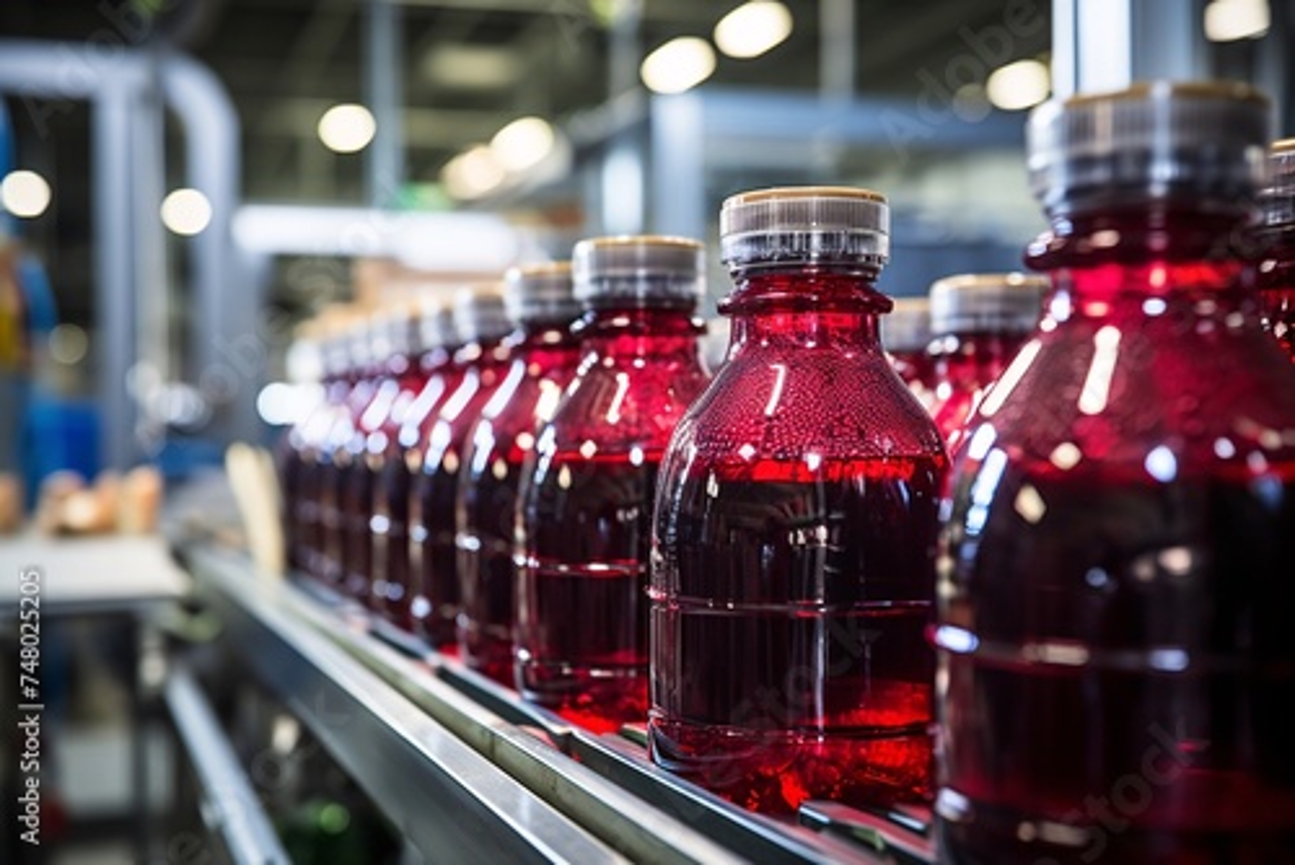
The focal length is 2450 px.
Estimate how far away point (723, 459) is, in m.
0.599
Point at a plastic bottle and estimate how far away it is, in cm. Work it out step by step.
Pixel: (799, 529)
Endpoints: (788, 809), (809, 187)
Apparent size = sqrt((809 - 788)**2 + (809 - 187)**2) = 622 px
True size ~ 15.1 cm
Distance from the camera = focal length * true size / apparent size = 2450 * 15.1 / 622 = 59.5 cm
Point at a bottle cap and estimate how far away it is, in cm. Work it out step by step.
Pixel: (1148, 146)
Endpoints: (1029, 159), (1267, 133)
Apparent size = sqrt((1267 - 1029)**2 + (159 - 133)**2) = 239 px
True size ~ 4.8 cm
Distance from the camera = focal length * true size / apparent size = 2450 * 4.8 / 239 = 49.2 cm
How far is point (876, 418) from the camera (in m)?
0.605
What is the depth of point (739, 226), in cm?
60.7
